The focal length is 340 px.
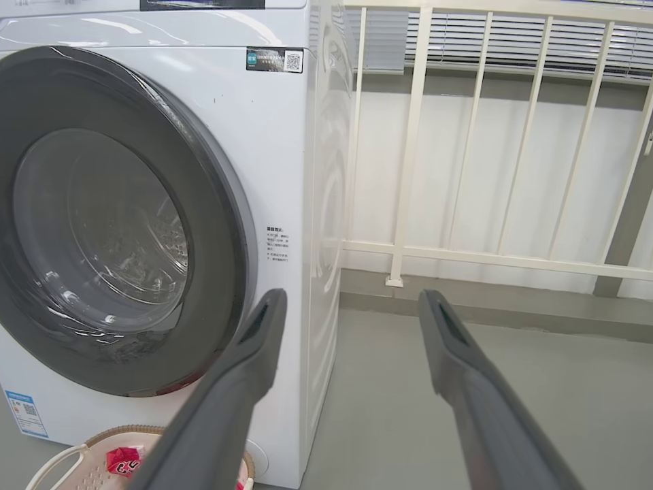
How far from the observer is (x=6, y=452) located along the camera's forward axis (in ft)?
2.12

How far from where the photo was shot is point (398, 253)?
1248 mm

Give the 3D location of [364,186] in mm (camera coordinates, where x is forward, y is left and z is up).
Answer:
(1287, -141, 229)

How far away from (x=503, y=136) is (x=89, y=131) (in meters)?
1.23

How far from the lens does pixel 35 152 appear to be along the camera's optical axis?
47.0 centimetres

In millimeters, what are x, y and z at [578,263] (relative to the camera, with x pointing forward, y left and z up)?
(1192, -941, -70)

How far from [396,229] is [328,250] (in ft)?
2.09

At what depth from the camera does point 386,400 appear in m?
0.81

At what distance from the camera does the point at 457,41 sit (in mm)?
1103

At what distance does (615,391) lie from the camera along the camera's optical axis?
83.4 cm

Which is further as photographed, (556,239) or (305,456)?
(556,239)

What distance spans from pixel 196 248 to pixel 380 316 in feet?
2.75

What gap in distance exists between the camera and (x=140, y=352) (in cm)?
50.2

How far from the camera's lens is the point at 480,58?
106.9 centimetres

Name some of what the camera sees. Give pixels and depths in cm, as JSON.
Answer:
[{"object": "white railing", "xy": [520, 137], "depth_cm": 116.5}]

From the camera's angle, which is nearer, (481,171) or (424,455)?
(424,455)

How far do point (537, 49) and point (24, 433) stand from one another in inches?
68.16

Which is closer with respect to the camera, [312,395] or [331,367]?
[312,395]
